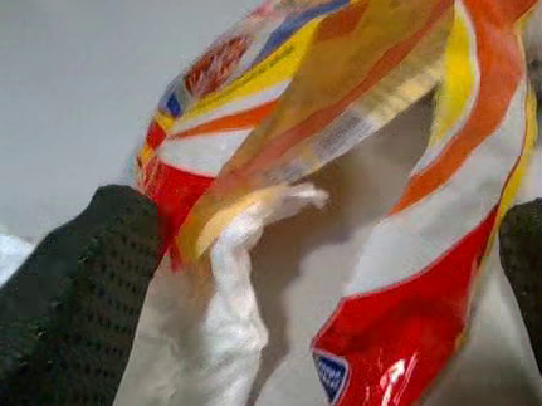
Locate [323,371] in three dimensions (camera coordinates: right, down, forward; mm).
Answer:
(9, 27, 83)

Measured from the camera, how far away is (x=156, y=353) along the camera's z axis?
10.2cm

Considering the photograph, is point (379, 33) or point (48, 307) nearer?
point (48, 307)

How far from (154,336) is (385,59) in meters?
0.075

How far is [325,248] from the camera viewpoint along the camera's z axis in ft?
0.425

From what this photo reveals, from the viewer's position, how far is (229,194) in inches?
4.08

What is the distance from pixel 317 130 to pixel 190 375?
2.20 inches

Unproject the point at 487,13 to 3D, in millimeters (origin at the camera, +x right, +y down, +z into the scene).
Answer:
(45, -39, 101)

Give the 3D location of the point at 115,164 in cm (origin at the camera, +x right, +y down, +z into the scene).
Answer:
(-5.3, -1.4, 17.7)

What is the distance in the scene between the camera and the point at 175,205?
0.105 m

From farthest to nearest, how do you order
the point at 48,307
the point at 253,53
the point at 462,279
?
the point at 253,53 > the point at 462,279 > the point at 48,307

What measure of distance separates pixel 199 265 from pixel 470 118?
60mm

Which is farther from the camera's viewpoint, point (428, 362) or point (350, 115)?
point (350, 115)

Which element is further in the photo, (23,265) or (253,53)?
(253,53)

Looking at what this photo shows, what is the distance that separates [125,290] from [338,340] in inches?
1.43

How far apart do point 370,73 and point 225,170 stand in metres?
0.038

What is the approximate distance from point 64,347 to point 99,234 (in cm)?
1.8

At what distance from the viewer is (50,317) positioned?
0.065 meters

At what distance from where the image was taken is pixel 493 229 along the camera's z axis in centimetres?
8.8

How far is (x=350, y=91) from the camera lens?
10.9cm

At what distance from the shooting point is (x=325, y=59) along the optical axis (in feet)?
0.340

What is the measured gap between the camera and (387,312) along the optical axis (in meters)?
0.084

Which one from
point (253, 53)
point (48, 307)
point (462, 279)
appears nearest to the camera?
point (48, 307)
